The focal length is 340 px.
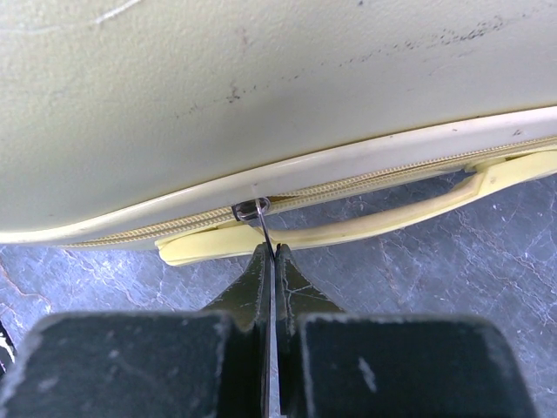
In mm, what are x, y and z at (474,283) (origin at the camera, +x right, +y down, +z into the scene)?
(142, 53, 244)

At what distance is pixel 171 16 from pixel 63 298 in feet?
0.816

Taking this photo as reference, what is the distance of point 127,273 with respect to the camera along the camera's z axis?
0.797 feet

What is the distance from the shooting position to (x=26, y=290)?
240 mm

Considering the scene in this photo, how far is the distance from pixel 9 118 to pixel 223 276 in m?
0.191

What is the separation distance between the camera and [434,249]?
0.248m

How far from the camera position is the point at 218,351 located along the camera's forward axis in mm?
32

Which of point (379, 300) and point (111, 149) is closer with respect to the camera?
point (111, 149)

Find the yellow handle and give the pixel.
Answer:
(392, 218)

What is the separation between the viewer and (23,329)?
0.772 ft

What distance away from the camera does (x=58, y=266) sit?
0.799 ft

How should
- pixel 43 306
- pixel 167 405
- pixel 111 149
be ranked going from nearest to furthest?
pixel 167 405
pixel 111 149
pixel 43 306

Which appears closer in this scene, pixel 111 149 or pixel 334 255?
pixel 111 149

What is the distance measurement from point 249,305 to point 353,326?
0.052 m

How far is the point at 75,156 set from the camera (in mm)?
74

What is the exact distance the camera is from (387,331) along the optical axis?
0.107ft

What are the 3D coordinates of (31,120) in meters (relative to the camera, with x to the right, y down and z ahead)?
(-0.047, -0.017, 0.065)
